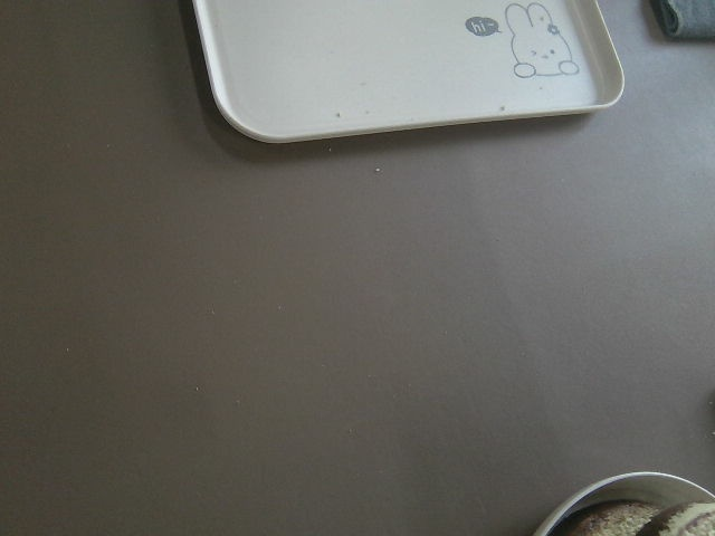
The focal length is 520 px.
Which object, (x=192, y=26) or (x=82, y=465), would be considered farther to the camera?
(x=192, y=26)

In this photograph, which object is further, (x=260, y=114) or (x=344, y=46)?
(x=344, y=46)

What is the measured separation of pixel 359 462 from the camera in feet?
0.92

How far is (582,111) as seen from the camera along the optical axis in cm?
38.3

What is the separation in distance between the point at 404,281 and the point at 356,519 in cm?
13.4

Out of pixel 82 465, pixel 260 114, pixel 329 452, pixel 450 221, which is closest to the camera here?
pixel 82 465

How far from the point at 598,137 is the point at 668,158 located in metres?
0.07

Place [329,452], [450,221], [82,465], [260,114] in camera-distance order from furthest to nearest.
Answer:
[450,221]
[260,114]
[329,452]
[82,465]

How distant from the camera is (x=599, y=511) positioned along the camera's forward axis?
0.28 metres

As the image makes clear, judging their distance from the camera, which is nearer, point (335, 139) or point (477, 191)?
point (335, 139)

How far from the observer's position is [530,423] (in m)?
0.32

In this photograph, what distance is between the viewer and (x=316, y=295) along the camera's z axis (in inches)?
11.66

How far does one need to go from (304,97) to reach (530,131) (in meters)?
0.16

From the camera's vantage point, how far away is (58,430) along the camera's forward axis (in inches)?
9.57

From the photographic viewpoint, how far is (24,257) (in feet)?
0.84

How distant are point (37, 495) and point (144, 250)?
12.4 cm

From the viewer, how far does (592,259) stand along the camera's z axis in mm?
361

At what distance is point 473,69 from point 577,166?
0.338 feet

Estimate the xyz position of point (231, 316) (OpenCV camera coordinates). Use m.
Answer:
(-0.068, 0.024, 0.279)

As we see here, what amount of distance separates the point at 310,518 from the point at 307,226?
158 millimetres

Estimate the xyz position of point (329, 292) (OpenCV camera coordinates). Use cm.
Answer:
(-1.7, 1.2, 29.9)

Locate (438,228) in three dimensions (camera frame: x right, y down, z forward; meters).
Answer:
(0.051, -0.027, 0.331)

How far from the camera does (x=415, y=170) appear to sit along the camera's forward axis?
0.34 meters
